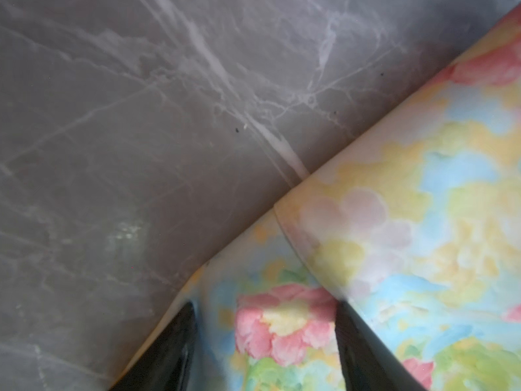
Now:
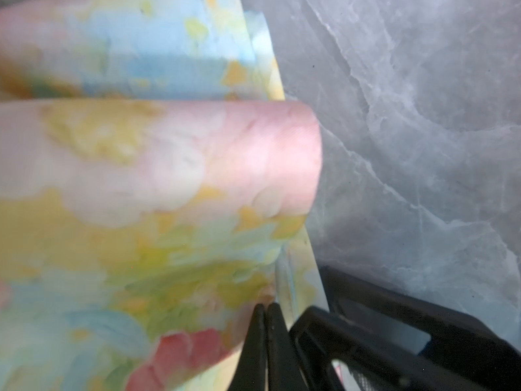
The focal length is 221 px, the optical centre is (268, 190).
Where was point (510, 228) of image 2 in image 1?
out of view
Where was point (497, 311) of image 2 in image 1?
out of view
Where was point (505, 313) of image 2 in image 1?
out of view
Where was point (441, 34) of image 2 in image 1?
out of view
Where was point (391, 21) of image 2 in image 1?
out of view
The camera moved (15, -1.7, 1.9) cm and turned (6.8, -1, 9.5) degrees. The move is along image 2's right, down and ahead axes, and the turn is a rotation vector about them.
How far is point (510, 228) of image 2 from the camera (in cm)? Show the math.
In image 1: out of view, so can't triangulate
Depth ≈ 15.0 cm
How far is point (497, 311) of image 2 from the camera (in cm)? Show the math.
In image 1: out of view, so can't triangulate
Depth ≈ 15.3 cm
